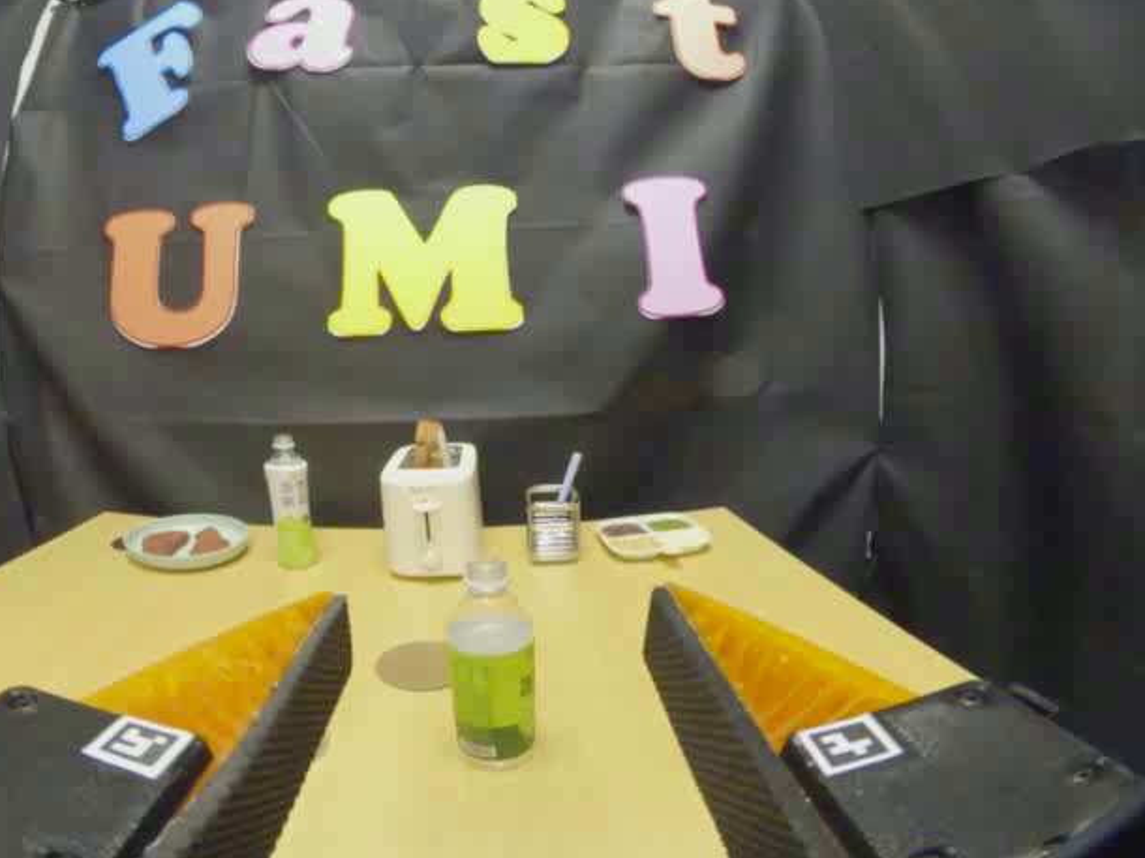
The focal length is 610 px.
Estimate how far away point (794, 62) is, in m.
1.08
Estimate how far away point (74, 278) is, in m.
0.99
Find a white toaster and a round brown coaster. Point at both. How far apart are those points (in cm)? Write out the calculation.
White toaster: at (430, 509), depth ~ 72.6 cm
Round brown coaster: at (415, 667), depth ~ 51.2 cm
Offset across the image ~ 13.0 cm
Depth offset = 72.6 - 51.2 = 21.4 cm
Distance = sqrt(offset across the image**2 + depth offset**2) = sqrt(13.0**2 + 21.4**2) = 25.0 cm
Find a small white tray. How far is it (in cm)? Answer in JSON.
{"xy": [654, 536], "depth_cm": 82.4}
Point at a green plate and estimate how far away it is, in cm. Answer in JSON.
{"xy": [186, 541], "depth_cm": 79.3}
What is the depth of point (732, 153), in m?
1.06
